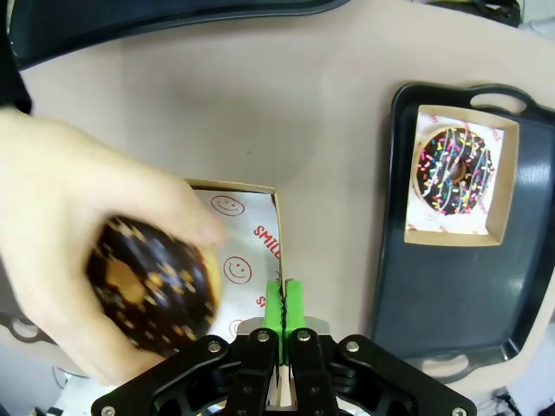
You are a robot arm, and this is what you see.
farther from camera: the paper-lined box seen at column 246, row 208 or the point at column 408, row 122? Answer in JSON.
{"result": "point at column 408, row 122"}
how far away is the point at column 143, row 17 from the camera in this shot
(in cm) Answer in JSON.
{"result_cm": 29.0}
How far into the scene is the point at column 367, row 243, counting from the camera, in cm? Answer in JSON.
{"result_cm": 36.2}
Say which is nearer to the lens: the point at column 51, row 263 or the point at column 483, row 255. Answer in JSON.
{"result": "point at column 51, row 263"}
